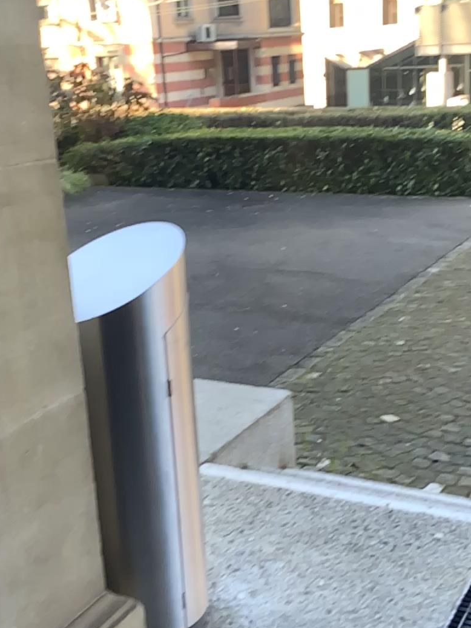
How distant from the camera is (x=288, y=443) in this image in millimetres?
4583

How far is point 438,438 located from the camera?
469 cm

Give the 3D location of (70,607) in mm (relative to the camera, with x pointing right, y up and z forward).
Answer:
(-376, -672, 2247)

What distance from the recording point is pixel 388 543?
2.94 meters

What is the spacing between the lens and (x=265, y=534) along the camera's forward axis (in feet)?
9.97

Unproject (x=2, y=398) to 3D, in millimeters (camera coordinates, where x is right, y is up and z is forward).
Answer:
(-462, -167, 1955)

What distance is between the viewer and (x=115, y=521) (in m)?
2.38

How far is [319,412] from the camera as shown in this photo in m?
4.98

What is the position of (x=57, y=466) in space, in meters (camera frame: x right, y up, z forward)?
(-0.39, -0.34, 2.16)

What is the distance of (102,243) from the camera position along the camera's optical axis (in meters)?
2.57

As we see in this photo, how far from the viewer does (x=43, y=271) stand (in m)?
2.05

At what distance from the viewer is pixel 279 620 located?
8.53 feet
